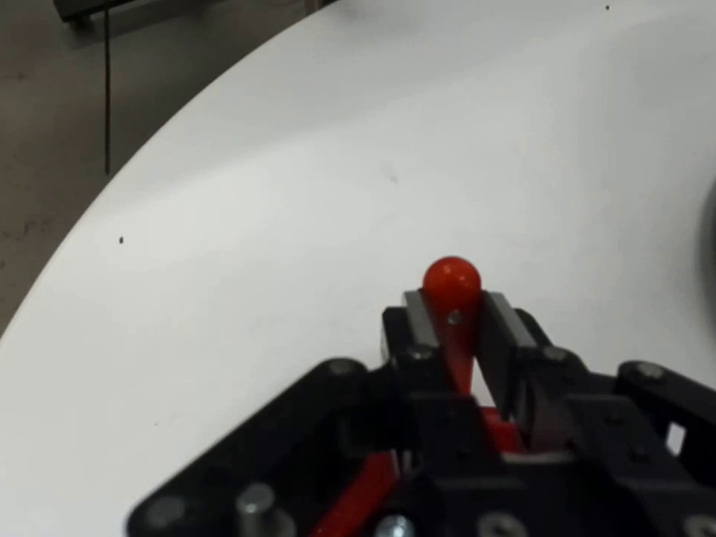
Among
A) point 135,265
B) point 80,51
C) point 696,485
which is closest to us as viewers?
point 696,485

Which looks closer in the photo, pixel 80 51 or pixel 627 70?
pixel 627 70

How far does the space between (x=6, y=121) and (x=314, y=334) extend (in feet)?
3.97

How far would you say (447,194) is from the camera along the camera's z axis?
0.979 ft

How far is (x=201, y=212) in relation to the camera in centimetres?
29.0

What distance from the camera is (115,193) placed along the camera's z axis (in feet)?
0.96

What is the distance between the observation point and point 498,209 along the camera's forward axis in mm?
295

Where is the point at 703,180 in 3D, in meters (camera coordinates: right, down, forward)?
(0.191, -0.049, 0.306)

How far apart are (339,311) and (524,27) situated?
0.724 ft

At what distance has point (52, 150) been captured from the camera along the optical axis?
3.761ft

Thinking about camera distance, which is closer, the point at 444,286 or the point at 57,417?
the point at 444,286

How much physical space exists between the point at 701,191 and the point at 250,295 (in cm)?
25.1

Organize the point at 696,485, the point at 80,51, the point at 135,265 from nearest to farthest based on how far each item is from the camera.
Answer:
the point at 696,485 → the point at 135,265 → the point at 80,51

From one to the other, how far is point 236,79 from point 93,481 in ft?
0.74

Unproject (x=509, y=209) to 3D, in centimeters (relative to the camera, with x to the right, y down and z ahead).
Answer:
(8.2, -3.2, 29.6)

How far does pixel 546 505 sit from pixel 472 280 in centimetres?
8.6

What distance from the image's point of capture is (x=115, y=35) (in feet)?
4.20

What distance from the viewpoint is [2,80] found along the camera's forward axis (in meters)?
1.20

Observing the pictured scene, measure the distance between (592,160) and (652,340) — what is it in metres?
0.10

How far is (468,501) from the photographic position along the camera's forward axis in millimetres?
76

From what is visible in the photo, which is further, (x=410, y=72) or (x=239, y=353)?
(x=410, y=72)

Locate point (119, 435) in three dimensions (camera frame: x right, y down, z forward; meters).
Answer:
(-0.107, 0.075, 0.245)

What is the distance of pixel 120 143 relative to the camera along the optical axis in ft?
3.78
